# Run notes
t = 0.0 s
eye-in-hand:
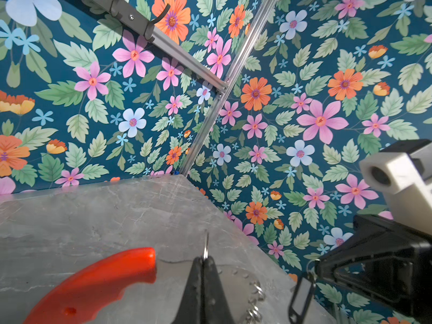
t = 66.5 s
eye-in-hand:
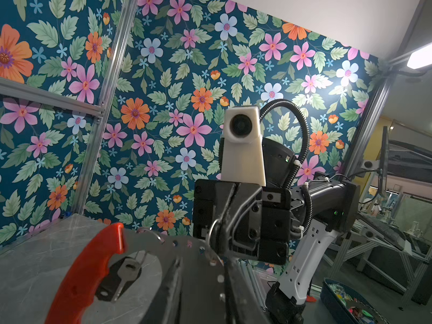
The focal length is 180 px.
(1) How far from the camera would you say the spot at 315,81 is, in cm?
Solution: 75.2
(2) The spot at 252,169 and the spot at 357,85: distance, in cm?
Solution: 81.4
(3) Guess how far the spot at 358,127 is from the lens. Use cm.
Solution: 77.3
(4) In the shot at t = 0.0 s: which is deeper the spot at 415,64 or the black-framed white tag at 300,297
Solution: spot at 415,64
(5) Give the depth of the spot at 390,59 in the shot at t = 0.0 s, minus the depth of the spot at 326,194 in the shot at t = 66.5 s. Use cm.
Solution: 16.1
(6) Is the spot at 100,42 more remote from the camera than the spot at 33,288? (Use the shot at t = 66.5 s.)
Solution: yes
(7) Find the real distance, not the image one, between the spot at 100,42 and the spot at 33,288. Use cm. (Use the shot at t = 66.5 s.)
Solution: 68.7
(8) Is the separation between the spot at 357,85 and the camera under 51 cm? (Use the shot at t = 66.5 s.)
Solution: no
